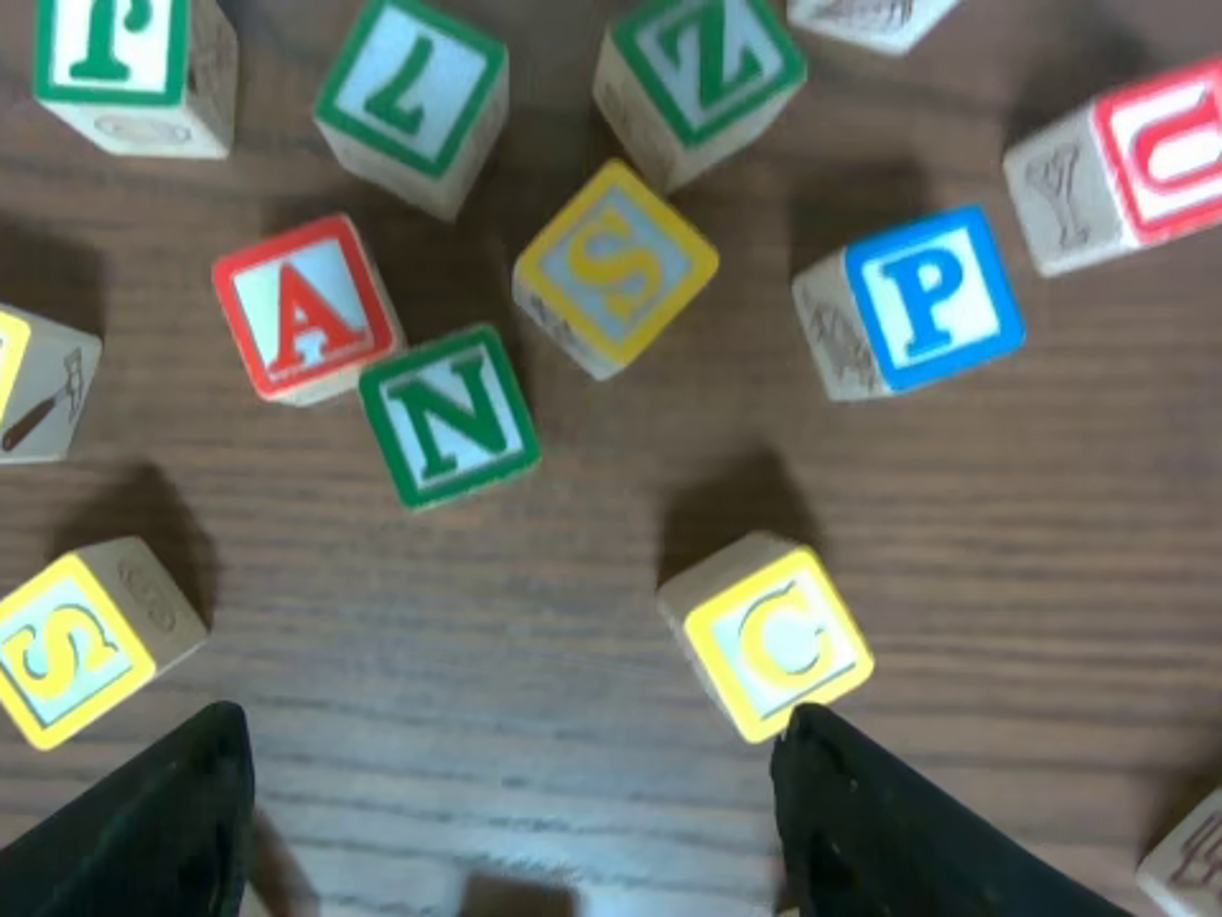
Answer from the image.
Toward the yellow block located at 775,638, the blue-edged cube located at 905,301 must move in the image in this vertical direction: down.
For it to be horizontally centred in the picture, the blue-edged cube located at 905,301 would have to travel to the left.
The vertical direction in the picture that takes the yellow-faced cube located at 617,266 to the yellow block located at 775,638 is down.
